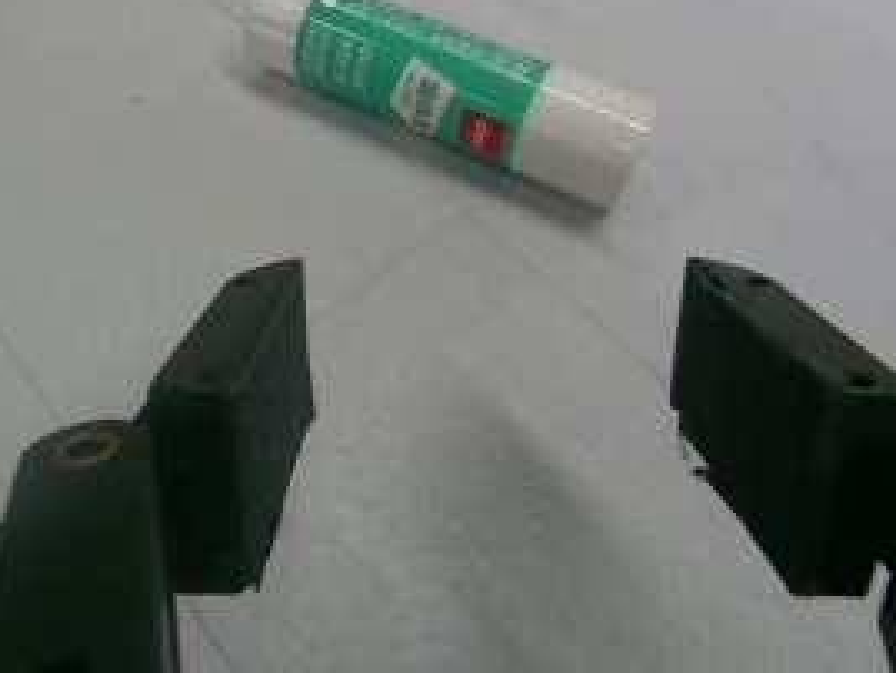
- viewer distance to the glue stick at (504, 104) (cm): 15.6
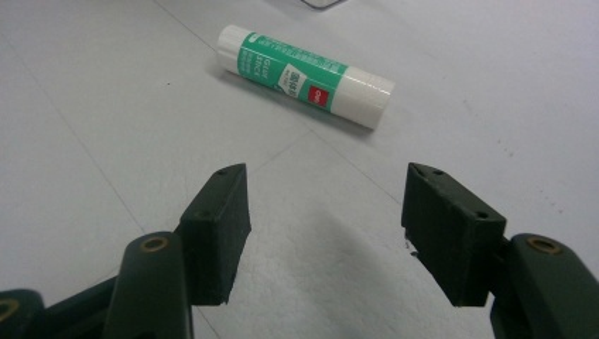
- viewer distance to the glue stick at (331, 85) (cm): 15.2
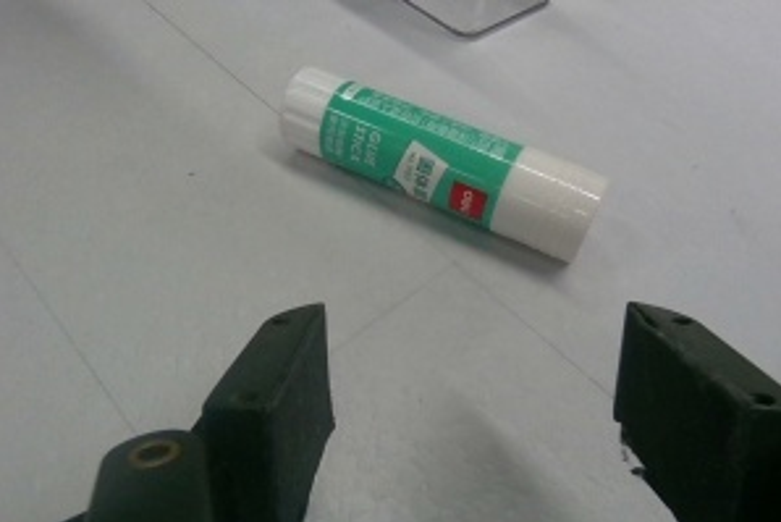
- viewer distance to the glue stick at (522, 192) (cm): 15.3
